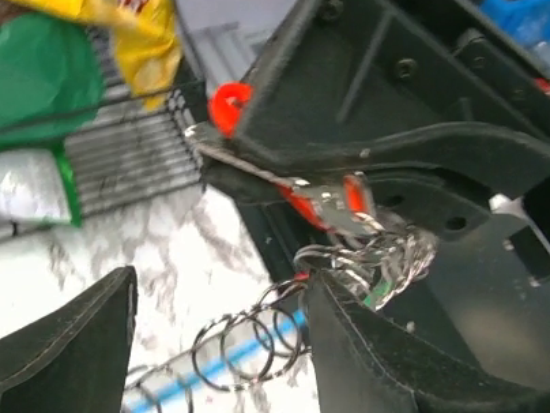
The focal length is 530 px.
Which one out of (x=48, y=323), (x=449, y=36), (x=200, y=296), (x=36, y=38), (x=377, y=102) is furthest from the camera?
(x=200, y=296)

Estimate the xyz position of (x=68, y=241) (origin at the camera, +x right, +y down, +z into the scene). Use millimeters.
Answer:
(-223, 38, 564)

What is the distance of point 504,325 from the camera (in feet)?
1.925

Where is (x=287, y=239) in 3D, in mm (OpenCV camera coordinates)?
(14, 37, 607)

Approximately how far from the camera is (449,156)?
16.7cm

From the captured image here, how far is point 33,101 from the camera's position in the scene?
0.423 metres

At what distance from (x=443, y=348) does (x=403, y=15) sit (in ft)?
1.526

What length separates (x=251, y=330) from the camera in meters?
0.543

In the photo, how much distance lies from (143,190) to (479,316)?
15.70 inches

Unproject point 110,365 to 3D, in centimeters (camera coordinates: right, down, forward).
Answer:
(-3.7, 3.6, 11.7)

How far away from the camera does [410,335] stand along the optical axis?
10.0 centimetres

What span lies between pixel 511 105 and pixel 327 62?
6.9cm

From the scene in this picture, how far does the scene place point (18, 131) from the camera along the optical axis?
0.442m

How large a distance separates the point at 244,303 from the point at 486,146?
1.372 feet

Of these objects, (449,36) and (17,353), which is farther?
(449,36)

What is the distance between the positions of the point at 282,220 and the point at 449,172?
1.449 feet

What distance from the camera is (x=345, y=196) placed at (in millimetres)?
133

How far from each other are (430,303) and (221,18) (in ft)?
1.559

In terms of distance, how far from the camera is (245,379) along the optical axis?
511 millimetres

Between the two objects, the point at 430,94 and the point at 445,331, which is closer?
the point at 430,94

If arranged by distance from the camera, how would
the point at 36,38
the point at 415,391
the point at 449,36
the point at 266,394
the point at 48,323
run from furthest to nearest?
the point at 266,394 → the point at 36,38 → the point at 449,36 → the point at 48,323 → the point at 415,391

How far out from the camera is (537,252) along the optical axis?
0.221 meters

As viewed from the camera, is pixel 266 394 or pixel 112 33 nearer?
pixel 112 33
